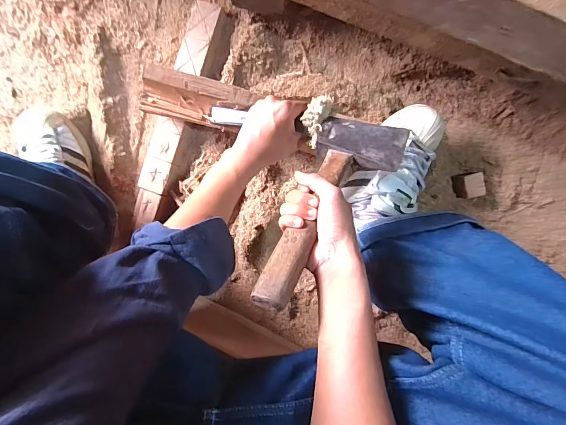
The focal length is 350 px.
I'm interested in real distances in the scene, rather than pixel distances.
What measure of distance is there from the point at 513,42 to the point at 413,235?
25.3cm

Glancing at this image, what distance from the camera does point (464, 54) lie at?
1.701 ft

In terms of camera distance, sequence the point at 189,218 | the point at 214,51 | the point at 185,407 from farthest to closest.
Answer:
the point at 214,51, the point at 189,218, the point at 185,407

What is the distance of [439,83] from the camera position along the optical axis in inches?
24.29

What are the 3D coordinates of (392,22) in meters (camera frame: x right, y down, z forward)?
(0.148, -0.258, 0.485)

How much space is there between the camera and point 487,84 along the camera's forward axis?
0.61m

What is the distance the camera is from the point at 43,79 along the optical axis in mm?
634

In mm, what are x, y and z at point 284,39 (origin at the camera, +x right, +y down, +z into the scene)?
(1, -300, 608)

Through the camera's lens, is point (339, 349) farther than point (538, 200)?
No

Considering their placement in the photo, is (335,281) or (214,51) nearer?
(335,281)

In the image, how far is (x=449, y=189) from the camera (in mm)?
626

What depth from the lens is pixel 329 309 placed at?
13.76 inches

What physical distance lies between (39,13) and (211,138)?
1.299 feet

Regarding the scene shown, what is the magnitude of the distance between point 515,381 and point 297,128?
14.10 inches

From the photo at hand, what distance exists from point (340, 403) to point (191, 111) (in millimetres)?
456

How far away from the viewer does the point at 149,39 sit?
628mm

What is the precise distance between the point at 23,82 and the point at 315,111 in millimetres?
571

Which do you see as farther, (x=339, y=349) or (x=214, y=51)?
(x=214, y=51)

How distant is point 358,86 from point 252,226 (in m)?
0.30

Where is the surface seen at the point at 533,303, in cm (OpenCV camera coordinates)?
(24.9, 9.1, 36.4)

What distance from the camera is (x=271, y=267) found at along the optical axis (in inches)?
13.85

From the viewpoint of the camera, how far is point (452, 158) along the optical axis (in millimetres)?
621

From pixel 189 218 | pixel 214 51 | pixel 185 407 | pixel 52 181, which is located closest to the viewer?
pixel 185 407
